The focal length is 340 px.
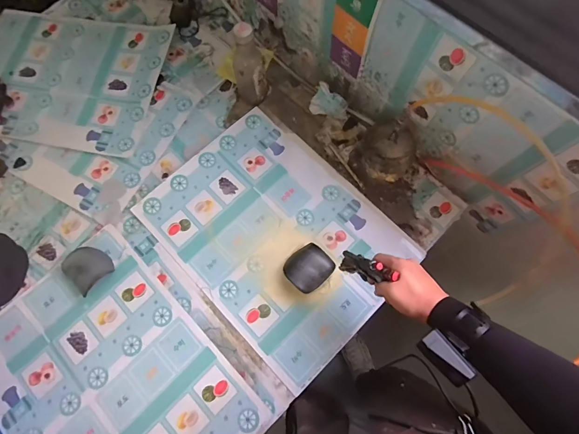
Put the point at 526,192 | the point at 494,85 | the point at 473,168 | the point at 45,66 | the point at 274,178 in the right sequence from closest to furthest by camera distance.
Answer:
1. the point at 494,85
2. the point at 526,192
3. the point at 473,168
4. the point at 274,178
5. the point at 45,66

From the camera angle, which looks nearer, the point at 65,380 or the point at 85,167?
the point at 65,380

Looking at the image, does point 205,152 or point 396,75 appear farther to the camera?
point 205,152

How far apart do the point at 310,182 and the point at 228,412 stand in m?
0.505

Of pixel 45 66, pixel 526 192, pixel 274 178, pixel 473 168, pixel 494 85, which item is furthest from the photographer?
pixel 45 66

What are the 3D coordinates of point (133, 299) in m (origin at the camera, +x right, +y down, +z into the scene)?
(-0.332, 0.175, 0.732)

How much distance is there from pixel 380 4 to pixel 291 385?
0.723m

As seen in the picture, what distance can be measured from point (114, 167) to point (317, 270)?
0.554 metres

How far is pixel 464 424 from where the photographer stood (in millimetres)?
416

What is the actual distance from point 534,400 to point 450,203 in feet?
1.520

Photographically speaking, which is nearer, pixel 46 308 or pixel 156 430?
pixel 156 430

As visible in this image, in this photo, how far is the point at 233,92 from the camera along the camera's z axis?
90.3cm

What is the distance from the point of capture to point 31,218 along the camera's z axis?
2.679 ft

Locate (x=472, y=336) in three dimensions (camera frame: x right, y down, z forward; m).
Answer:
(0.237, 0.155, 0.444)

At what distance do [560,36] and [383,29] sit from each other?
284 mm

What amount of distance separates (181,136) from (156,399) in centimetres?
59.0

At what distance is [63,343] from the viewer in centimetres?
70.4

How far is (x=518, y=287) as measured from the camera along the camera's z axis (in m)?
0.830

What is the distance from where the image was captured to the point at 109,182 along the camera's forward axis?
0.827 metres

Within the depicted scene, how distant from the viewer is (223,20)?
0.980 metres

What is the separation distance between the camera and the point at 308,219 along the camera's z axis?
783mm

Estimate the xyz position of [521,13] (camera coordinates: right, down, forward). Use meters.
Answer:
(0.306, -0.269, 0.454)

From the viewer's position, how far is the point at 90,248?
2.473 ft
